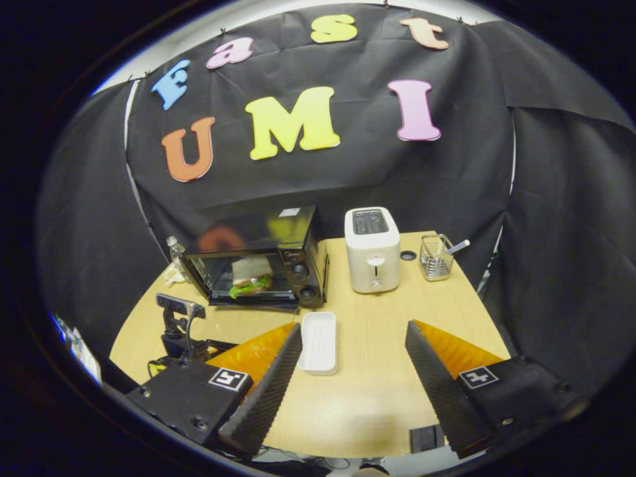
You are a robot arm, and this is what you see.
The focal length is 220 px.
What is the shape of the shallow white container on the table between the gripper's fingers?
It is a rectangle with rounded corners.

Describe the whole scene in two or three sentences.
A light wooden table stands in front of a black cloth backdrop with colorful letters on it. On the table are a black oven with something green visible behind its glass, a white toaster, a shallow white tray and a small wire holder. The gripper's two dark-edged orange fingers come in from the bottom of the view.

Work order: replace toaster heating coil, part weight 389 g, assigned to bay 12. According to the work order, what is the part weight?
389 g

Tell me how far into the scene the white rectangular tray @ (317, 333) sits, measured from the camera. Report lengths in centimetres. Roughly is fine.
41

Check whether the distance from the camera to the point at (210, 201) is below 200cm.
yes

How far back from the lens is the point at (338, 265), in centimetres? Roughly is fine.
65

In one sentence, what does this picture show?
A two-fingered gripper reaches toward a wooden table holding a black countertop oven, a white toaster, a white tray and a wire holder.

